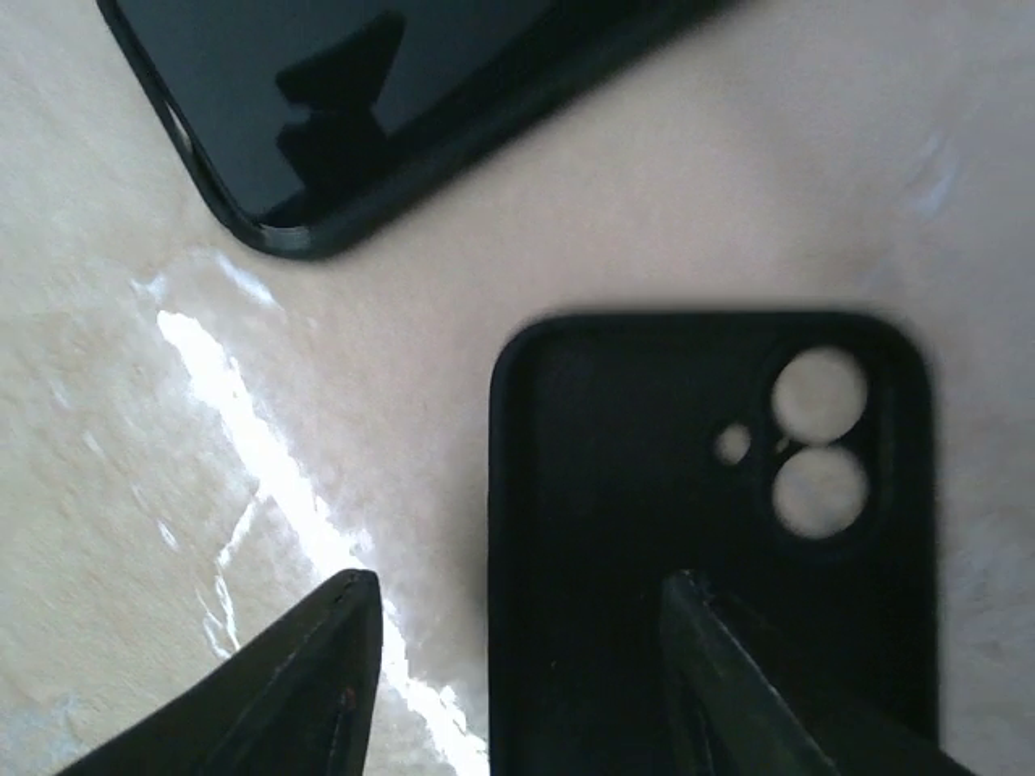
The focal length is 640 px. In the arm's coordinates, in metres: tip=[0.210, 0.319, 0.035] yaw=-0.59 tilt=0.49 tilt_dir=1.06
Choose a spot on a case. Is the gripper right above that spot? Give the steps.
Case: pixel (615, 485)
Where the gripper would land: (528, 566)
Error right in the picture ≈ 0.017 m
Error up in the picture ≈ 0.015 m
Picture right, in the arm's axes = (cos(yaw), sin(yaw)) = (cos(-0.59), sin(-0.59)) = (0.831, -0.556)
Picture up, in the arm's axes = (-sin(yaw), cos(yaw)) = (0.556, 0.831)
Move = error right * picture right + error up * picture up = 0.017 * (0.831, -0.556) + 0.015 * (0.556, 0.831) = (0.022, 0.003) m
Target = tip + move = (0.210, 0.319) + (0.022, 0.003) = (0.232, 0.322) m
Distance to move = sqrt(0.022^2 + 0.003^2) = 0.022 m
Lined up (within 0.02 m)? 0.022 >= 0.02, so no
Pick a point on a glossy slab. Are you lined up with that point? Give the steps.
Glossy slab: pixel (405, 99)
Where the gripper would land: (528, 566)
Error right in the picture ≈ -0.023 m
Error up in the picture ≈ 0.086 m
Picture right, in the arm's axes = (cos(yaw), sin(yaw)) = (cos(-0.59), sin(-0.59)) = (0.831, -0.556)
Picture up, in the arm's axes = (-sin(yaw), cos(yaw)) = (0.556, 0.831)
Move = error right * picture right + error up * picture up = -0.023 * (0.831, -0.556) + 0.086 * (0.556, 0.831) = (0.029, 0.084) m
Target = tip + move = (0.210, 0.319) + (0.029, 0.084) = (0.239, 0.403) m
Distance to move = sqrt(0.029^2 + 0.084^2) = 0.089 m
Lined up (within 0.02 m)? 0.089 >= 0.02, so no
